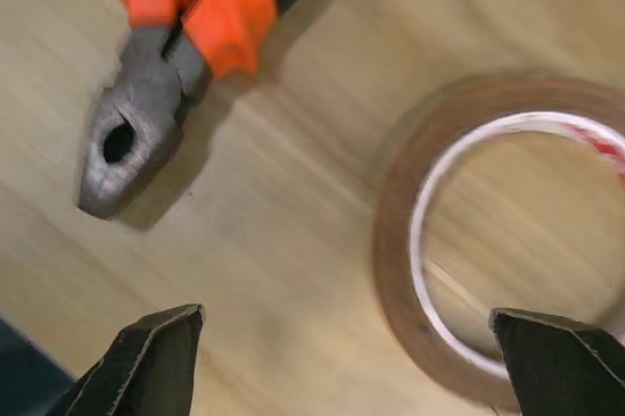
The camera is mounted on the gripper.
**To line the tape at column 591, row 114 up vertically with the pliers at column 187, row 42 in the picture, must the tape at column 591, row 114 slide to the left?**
yes

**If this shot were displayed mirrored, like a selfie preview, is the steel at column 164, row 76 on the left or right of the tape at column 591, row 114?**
right

